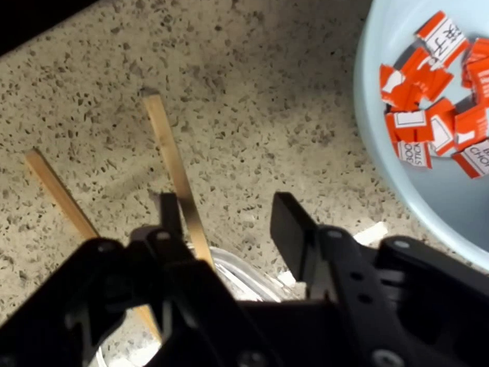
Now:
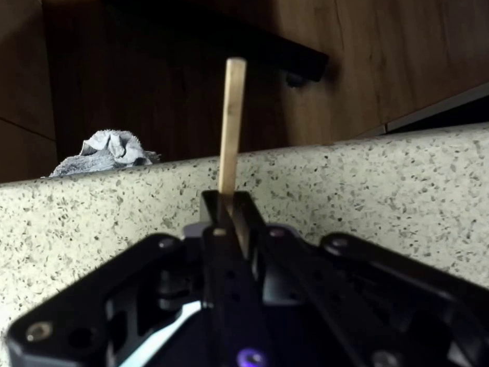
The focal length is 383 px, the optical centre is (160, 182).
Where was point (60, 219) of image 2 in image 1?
[159, 24]
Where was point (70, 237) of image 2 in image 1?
[181, 41]
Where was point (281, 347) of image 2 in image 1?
on the gripper
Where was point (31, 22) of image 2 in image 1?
out of view
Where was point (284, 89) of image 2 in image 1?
out of view
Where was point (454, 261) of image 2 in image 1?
out of view
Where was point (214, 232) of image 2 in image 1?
on the gripper
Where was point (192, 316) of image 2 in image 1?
on the gripper
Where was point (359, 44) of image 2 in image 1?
out of view
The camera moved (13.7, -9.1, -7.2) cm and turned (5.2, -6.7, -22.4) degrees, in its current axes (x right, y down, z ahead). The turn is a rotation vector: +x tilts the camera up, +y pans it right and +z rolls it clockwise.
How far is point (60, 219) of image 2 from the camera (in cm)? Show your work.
Match in image 1: (159, 24)
Lens distortion: small
Without the rotation = (159, 24) rotated by (-5.2, 6.7, 22.4) degrees = (255, 80)
Parallax in x = 255 - 60 = 195 px
Pixels from centre = 255 - 160 = 95 px
Depth = (focal length * move right - pixels from centre * move ahead) / parallax = (383 * 13.7 - 95 * (-7.2)) / 195 = (5247.1 - (-684)) / 195 = 5931.1 / 195 = 30.4 cm
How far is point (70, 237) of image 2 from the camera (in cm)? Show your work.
Match in image 1: (181, 41)
Lens distortion: small
Without the rotation = (181, 41) rotated by (-5.2, 6.7, 22.4) degrees = (270, 103)
Parallax in x = 270 - 70 = 200 px
Pixels from centre = 270 - 160 = 110 px
Depth = (focal length * move right - pixels from centre * move ahead) / parallax = (383 * 13.7 - 110 * (-7.2)) / 200 = (5247.1 - (-792)) / 200 = 6039.1 / 200 = 30.2 cm
